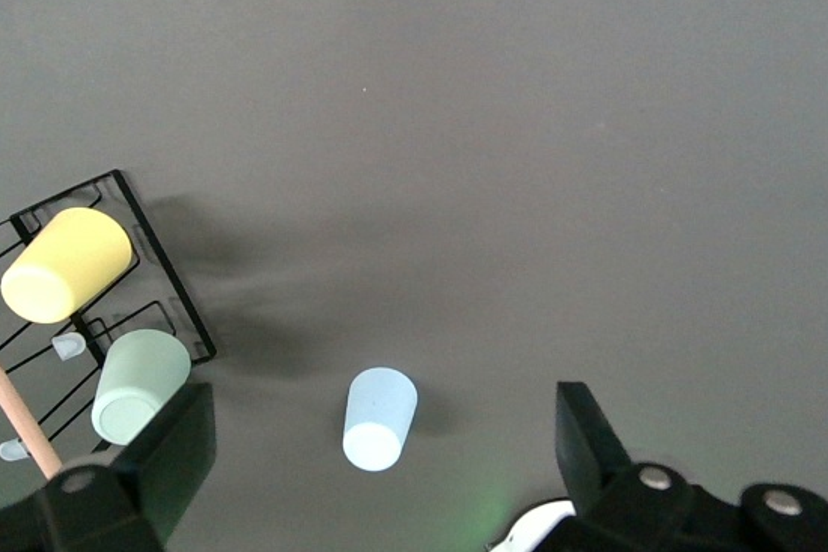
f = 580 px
What would a ruler say the yellow cup is, lengthwise?
Looks like 4.2 inches.
To pick up the yellow cup, how wide is it across?
2.6 inches, roughly.
How far from the camera would you say the yellow cup is?
It's roughly 19.6 inches from the lens.
